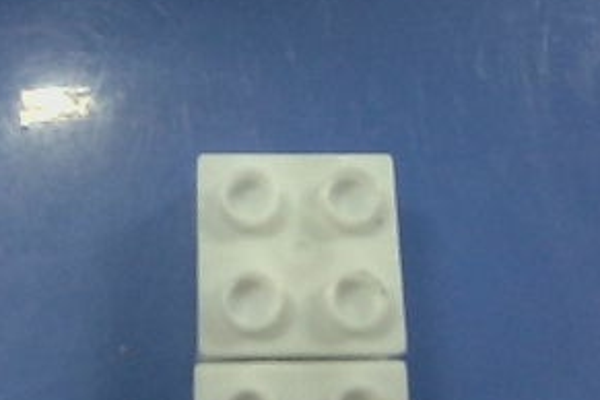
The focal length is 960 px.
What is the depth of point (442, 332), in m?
0.168
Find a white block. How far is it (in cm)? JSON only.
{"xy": [297, 269], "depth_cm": 14.9}
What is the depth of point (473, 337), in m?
0.168
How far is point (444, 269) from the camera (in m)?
0.172
